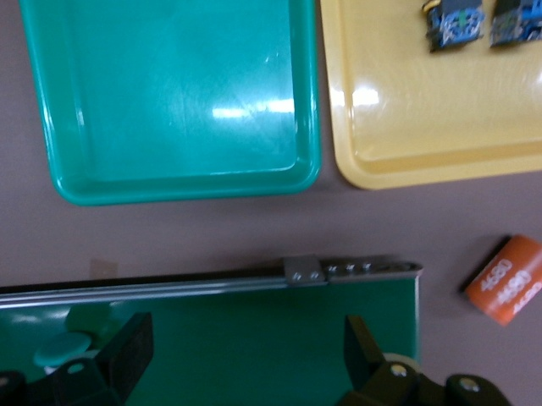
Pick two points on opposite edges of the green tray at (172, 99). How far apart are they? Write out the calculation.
Real size ≈ 25.0 cm
Opposite edges: (39, 103), (317, 92)
Apparent size = sqrt((317 - 39)^2 + (103 - 92)^2) = 278 px
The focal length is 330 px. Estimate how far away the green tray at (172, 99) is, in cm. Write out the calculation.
Depth = focal length * real size / apparent size = 330 * 25.0 / 278 = 29.7 cm
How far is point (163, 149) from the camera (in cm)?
32.1
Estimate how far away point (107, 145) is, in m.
0.322
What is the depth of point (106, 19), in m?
0.302
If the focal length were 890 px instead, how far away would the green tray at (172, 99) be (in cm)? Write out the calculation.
Depth = focal length * real size / apparent size = 890 * 25.0 / 278 = 80.0 cm
